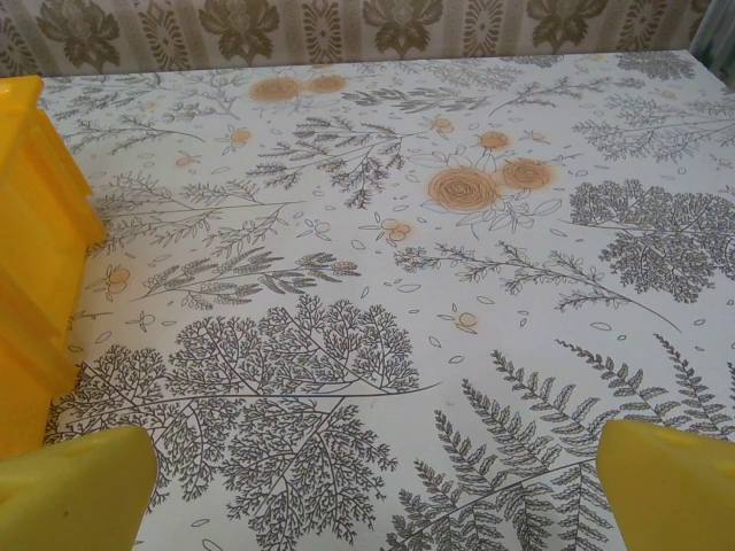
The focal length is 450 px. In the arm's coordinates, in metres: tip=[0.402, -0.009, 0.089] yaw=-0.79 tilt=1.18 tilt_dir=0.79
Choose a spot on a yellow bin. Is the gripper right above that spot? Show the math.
Yellow bin: at (49, 223)
Spot straight below the gripper: (384, 534)
Offset right in the image: about -0.147 m
Offset up in the image: about 0.119 m
Image right, in the arm's axes = (cos(yaw), sin(yaw)) = (cos(-0.79), sin(-0.79)) = (0.704, -0.710)
Image up, in the arm's axes = (-sin(yaw), cos(yaw)) = (0.710, 0.704)
Move = offset right * image right + offset up * image up = -0.147 * (0.704, -0.710) + 0.119 * (0.710, 0.704) = (-0.019, 0.188) m
Target = tip + move = (0.402, -0.009) + (-0.019, 0.188) = (0.383, 0.179) m
Distance to move = sqrt((-0.019)^2 + 0.188^2) = 0.189 m
Lined up (within 0.02 m)? 0.189 >= 0.02, so no
